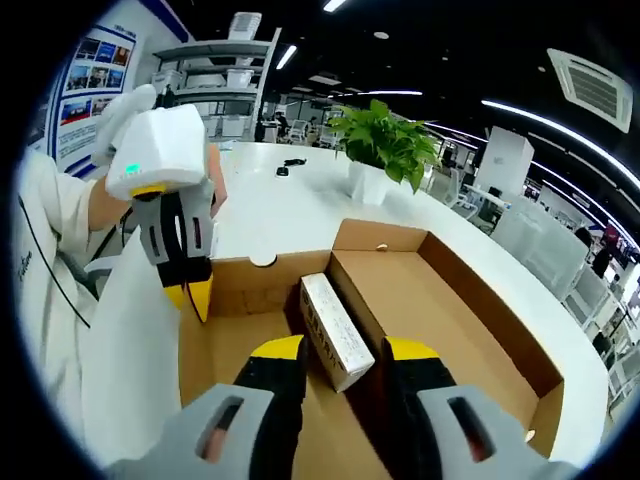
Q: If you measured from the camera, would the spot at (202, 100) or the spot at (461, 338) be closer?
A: spot at (461, 338)
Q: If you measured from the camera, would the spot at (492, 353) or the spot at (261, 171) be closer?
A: spot at (492, 353)
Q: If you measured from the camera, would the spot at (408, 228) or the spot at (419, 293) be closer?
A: spot at (419, 293)
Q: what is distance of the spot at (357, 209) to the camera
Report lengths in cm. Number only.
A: 62.2
